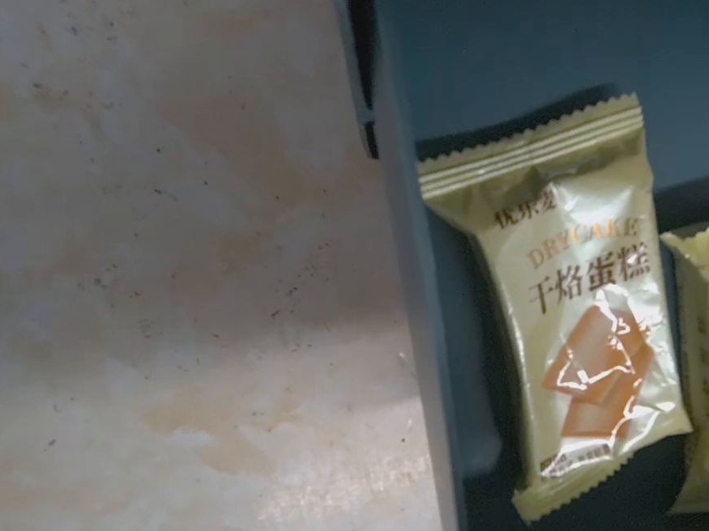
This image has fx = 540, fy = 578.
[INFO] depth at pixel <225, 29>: 209 millimeters
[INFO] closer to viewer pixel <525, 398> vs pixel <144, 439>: Pixel <525, 398>
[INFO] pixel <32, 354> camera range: 219 millimeters
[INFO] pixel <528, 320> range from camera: 142 millimeters
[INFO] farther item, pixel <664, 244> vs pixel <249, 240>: Pixel <249, 240>
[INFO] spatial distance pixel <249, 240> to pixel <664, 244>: 144 millimeters
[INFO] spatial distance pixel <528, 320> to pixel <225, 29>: 142 millimeters
